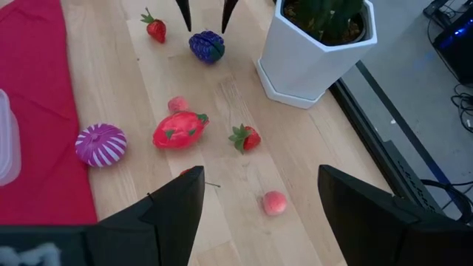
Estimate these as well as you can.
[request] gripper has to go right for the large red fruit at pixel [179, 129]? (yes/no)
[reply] no
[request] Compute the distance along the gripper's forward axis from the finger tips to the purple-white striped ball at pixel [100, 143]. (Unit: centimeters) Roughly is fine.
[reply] 16cm
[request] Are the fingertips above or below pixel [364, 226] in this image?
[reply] above
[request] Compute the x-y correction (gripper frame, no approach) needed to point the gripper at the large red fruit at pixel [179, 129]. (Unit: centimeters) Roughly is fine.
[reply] left: 8cm, then down: 4cm
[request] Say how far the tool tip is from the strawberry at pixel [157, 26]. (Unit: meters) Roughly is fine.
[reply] 0.37m
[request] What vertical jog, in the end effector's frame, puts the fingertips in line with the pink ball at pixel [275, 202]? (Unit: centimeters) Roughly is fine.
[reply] down: 13cm
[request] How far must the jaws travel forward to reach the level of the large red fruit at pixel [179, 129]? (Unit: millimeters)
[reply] 187mm
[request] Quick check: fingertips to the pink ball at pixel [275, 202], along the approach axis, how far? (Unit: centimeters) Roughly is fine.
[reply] 16cm
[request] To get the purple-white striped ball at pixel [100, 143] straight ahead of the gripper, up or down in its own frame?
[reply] down
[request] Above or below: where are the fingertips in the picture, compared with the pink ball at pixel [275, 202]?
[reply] above
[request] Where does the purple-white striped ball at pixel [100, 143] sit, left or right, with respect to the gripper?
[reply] left
